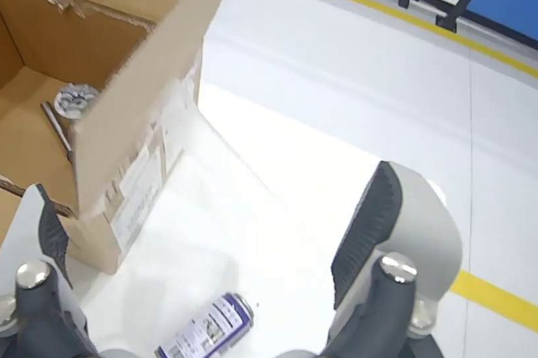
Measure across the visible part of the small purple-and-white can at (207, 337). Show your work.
True span ≈ 4.1 cm
Edges: (192, 319), (222, 355)
Apparent span = sqrt((222 - 192)^2 + (355 - 319)^2) = 47 px
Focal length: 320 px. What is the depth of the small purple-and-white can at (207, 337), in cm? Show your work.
Distance from the camera = focal length * true span / apparent span = 320 * 4.1 / 47 = 27.9 cm
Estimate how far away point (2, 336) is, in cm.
7.8
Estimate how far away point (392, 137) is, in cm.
138.7
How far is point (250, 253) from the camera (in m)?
0.387
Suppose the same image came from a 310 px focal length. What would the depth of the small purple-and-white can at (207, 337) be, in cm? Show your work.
Distance from the camera = focal length * true span / apparent span = 310 * 4.1 / 47 = 27.0 cm
